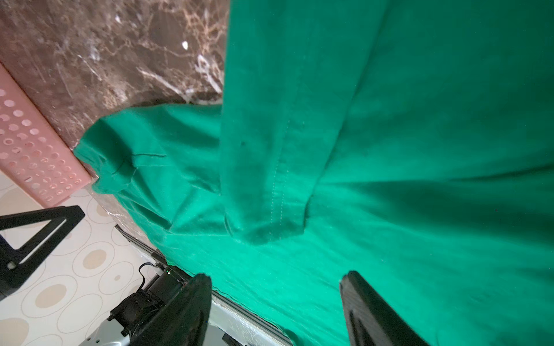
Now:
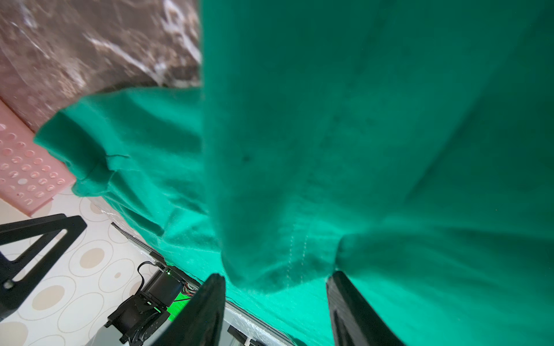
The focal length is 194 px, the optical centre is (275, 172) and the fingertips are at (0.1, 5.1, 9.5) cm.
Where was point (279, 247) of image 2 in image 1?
[263, 209]
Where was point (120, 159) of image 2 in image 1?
[144, 157]
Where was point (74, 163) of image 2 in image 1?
[108, 159]
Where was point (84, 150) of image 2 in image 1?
[116, 149]
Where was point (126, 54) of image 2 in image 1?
[166, 82]
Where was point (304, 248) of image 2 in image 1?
[281, 212]
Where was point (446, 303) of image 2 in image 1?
[375, 251]
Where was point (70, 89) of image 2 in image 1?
[112, 102]
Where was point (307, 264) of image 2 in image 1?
[283, 225]
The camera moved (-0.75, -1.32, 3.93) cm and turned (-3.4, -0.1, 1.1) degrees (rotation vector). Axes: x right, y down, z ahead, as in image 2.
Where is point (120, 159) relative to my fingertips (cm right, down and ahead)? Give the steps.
In image 1: (144, 157)
Lens distortion: small
With the camera's turn undone = (144, 157) rotated by (3.4, 0.1, -1.1) degrees = (143, 148)
Shift in x = 143 - 120 = 23 px
Pixels from centre = 143 - 275 = -132 px
Depth = (focal length * move right - pixels from centre * move ahead) / shift = (194 * (-0.75) - (-132) * 3.93) / 23 = (-145.5 - (-518.76)) / 23 = 373.26 / 23 = 16.2 cm
Right of the camera = (x - centre x) * depth / focal length = (120 - 275) * 16.2 / 194 = -12.9 cm
Down from the camera = (y - centre y) * depth / focal length = (159 - 172) * 16.2 / 194 = -1.1 cm
Offset = (right, down, depth) - fingertips = (-12.9, -1.1, 16.2) - (0.1, 5.1, 9.5) = (-13.0, -6.2, 6.7) cm
If I closed now, would that point be between the fingertips? no
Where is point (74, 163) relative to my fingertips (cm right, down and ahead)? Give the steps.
In image 1: (108, 159)
Lens distortion: small
With the camera's turn undone = (108, 159) rotated by (3.4, 0.1, -1.1) degrees = (107, 151)
Shift in x = 107 - 74 = 33 px
Pixels from centre = 107 - 275 = -168 px
Depth = (focal length * move right - pixels from centre * move ahead) / shift = (194 * (-0.75) - (-168) * 3.93) / 33 = (-145.5 - (-660.24)) / 33 = 514.74 / 33 = 15.6 cm
Right of the camera ≈ -16.3 cm
Down from the camera ≈ -0.6 cm
Offset = (right, down, depth) - fingertips = (-16.3, -0.6, 15.6) - (0.1, 5.1, 9.5) = (-16.4, -5.7, 6.1) cm
If I closed now, would that point be between the fingertips? no
